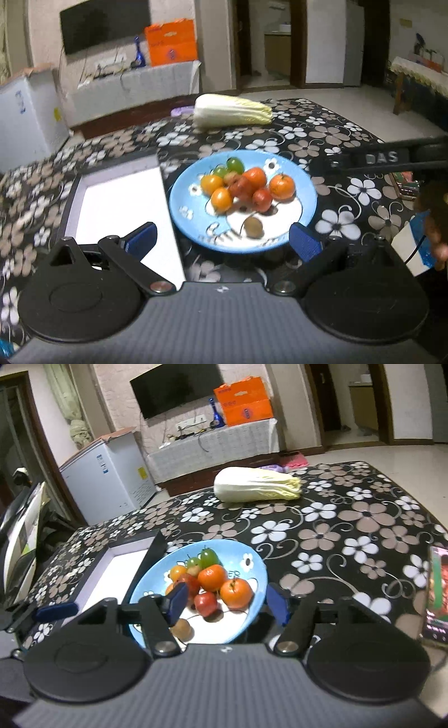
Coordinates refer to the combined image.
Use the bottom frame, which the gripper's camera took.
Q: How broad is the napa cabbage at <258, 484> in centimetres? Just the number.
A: 7.4
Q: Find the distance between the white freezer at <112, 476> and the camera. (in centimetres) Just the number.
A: 171.3
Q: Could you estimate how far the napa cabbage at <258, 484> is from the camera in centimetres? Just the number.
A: 43.9
